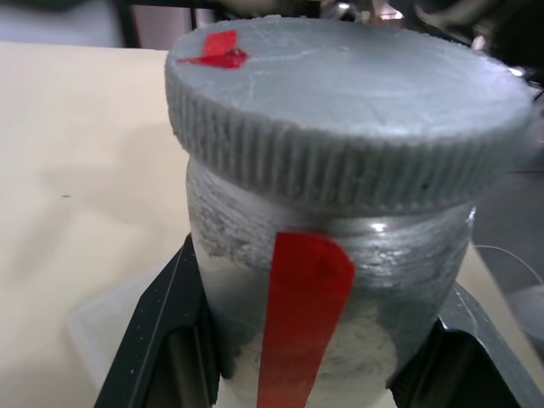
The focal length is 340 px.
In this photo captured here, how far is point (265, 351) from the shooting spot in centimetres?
5.8

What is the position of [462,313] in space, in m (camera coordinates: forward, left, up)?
(0.062, -0.036, -0.020)

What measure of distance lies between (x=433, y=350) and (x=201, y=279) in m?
0.046

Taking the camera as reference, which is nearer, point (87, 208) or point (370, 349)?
point (370, 349)

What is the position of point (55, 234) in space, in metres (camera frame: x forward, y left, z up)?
(0.248, 0.162, -0.022)

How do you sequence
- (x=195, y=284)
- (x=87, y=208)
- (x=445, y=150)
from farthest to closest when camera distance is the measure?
(x=87, y=208) > (x=195, y=284) > (x=445, y=150)

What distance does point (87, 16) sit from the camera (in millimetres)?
847

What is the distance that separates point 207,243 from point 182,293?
0.014 m

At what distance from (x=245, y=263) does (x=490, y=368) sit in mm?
46

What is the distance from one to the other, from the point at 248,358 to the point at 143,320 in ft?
0.067

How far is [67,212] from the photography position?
26.5 cm

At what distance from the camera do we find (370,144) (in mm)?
42

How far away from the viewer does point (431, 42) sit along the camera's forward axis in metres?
0.065

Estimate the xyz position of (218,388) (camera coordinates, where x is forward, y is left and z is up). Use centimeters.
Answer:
(7.0, 1.1, -3.9)

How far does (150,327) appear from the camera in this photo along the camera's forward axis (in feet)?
0.191

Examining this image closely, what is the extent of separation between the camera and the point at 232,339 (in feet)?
0.202

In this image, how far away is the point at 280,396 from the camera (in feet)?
0.213

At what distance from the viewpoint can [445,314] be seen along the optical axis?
0.061m

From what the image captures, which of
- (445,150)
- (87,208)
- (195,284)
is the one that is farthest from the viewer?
(87,208)

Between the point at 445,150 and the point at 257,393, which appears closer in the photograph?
the point at 445,150

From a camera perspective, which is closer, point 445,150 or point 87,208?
point 445,150
